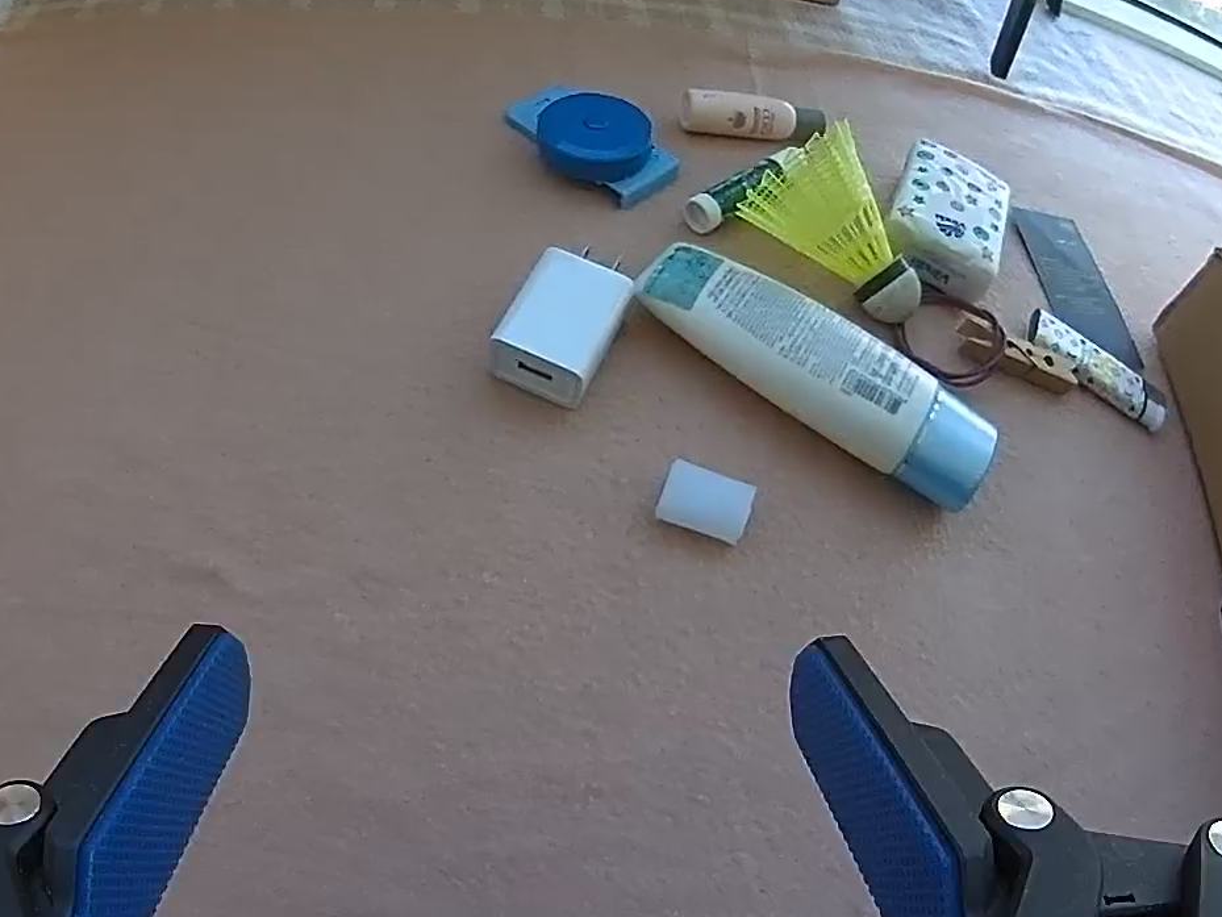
Operator: With the origin at the white charger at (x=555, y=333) and x increasing to the right in the image, is the blue cap at (x=950, y=451)'s x coordinate negative or positive?
Robot: positive
Operator: If your eyes travel down the frame, which of the small white cap at (x=701, y=500) or the white charger is the final one they meet?
Robot: the small white cap
Operator: Which direction, right or left from the camera's perspective, does the white charger travel if someone pushes it directly away from the blue cap at (x=950, y=451)?
Robot: left
Operator: If this picture were rotated 90 degrees clockwise, which of the small white cap at (x=701, y=500) or the white charger would be further left?
Robot: the small white cap
